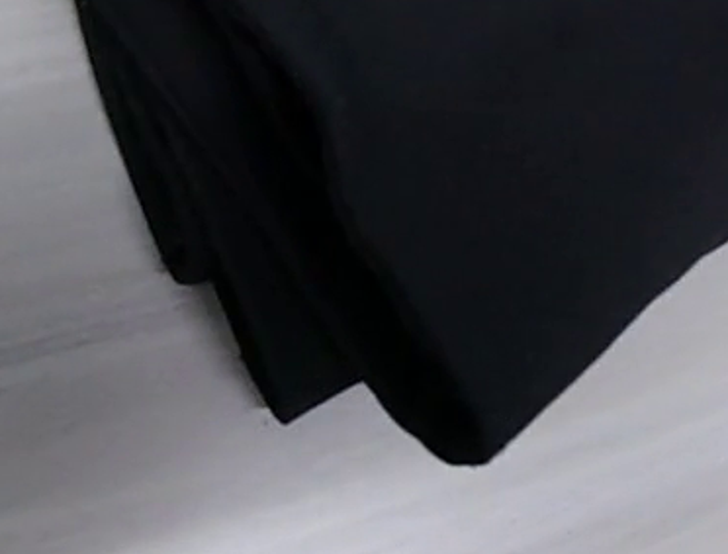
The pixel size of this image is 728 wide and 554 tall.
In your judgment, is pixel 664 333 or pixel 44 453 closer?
pixel 44 453

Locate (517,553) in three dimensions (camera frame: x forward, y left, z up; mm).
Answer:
(185, -35, -65)

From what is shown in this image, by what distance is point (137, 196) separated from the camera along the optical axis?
0.522 feet

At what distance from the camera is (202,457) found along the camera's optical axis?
0.159 meters

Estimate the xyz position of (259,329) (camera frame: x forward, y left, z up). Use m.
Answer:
(0.156, 0.020, -0.010)

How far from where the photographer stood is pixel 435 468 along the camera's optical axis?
0.179 metres

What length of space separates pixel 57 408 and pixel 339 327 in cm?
5.8

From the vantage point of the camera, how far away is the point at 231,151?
152mm

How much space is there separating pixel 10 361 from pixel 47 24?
2.66 inches

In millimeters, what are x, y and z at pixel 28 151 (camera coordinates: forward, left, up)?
(151, 68, 26)

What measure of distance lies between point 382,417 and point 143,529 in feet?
0.187

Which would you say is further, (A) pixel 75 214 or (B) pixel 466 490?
(B) pixel 466 490

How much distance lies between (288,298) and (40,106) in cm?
6.5

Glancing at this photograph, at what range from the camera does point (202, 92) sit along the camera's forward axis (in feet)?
0.495

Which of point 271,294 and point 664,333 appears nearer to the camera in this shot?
point 271,294

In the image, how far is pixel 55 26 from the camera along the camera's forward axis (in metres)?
0.155

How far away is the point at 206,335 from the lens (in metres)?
0.162

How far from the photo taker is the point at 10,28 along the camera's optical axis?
15.1 centimetres

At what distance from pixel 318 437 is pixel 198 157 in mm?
62

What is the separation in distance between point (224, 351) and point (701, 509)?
0.139 m

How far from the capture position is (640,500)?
0.201 m

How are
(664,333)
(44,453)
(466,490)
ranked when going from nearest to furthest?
(44,453) → (466,490) → (664,333)

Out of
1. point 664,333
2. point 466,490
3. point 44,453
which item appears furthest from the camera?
point 664,333
